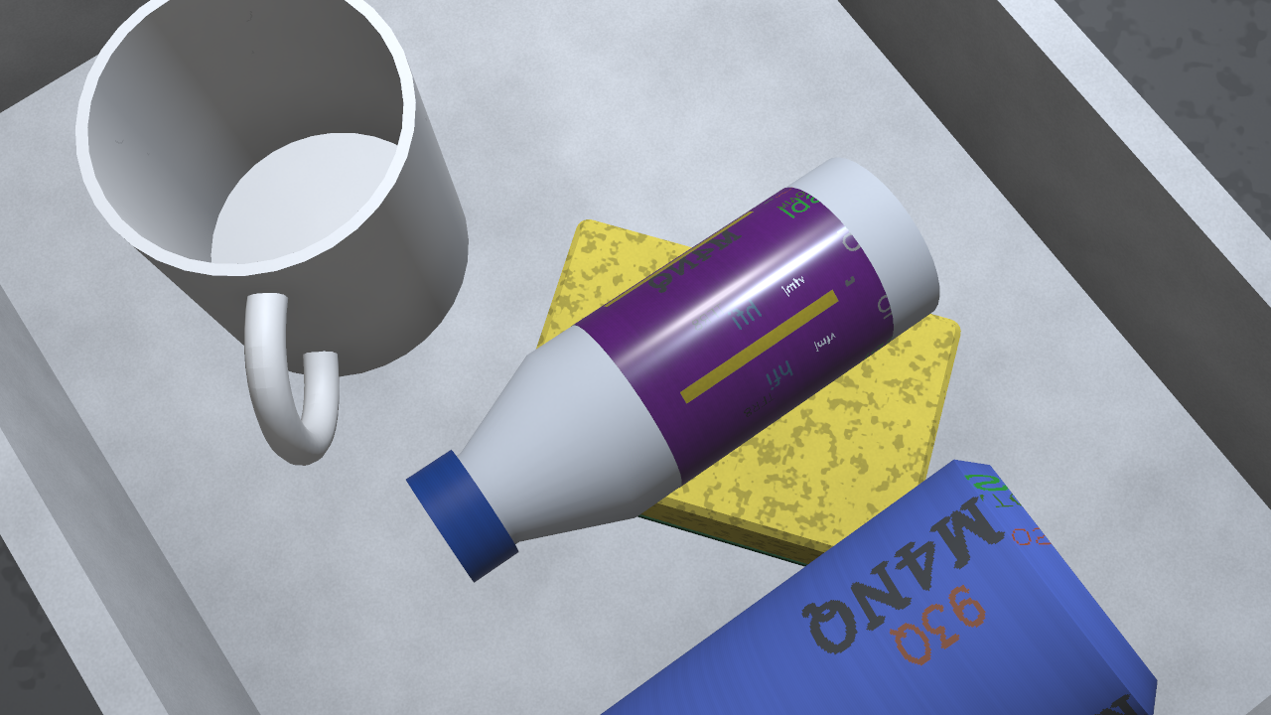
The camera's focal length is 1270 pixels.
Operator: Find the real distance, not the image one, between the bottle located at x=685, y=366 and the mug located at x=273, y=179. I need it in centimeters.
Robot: about 17.7cm
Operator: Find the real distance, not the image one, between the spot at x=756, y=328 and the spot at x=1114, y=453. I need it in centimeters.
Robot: about 14.6cm
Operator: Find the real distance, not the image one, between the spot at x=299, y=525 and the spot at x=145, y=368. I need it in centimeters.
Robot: about 7.0cm
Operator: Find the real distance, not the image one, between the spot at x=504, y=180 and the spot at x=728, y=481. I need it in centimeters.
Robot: about 13.1cm
